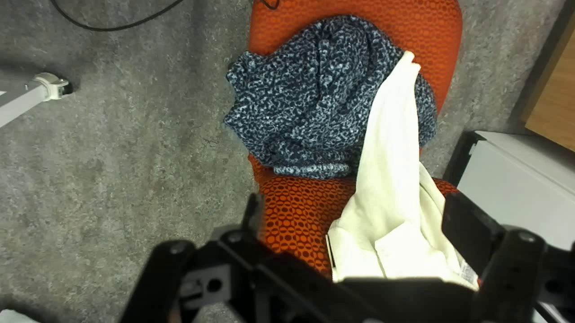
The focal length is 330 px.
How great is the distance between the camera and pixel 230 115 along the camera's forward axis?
0.68m

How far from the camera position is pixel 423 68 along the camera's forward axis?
31.05 inches

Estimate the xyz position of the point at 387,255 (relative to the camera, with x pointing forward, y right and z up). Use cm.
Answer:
(57.3, 17.3, -16.3)

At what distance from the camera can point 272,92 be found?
0.66 meters

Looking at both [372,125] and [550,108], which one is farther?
[550,108]

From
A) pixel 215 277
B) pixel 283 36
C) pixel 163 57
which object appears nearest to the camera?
pixel 215 277

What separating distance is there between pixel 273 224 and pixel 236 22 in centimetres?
86.2

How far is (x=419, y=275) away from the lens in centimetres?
55.2

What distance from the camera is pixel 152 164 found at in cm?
139.2

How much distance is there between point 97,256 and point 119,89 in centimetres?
84.4

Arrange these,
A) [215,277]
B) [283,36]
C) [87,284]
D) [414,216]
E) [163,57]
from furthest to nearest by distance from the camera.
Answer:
[87,284]
[163,57]
[283,36]
[414,216]
[215,277]

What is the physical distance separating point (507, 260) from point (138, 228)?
5.410ft

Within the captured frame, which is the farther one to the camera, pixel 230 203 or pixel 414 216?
pixel 230 203

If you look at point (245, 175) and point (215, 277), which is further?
point (245, 175)

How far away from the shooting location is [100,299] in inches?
66.91

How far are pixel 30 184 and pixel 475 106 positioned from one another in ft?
6.33

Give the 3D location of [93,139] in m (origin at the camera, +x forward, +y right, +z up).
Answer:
(1.305, -0.773, 0.088)

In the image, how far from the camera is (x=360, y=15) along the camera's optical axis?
28.04 inches

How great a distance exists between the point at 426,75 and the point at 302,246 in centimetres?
52.4

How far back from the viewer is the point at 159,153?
137.3cm

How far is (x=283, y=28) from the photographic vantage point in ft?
2.25

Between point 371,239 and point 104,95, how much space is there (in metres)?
1.12

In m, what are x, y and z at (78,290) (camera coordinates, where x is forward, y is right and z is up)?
(1.651, -1.052, -0.647)
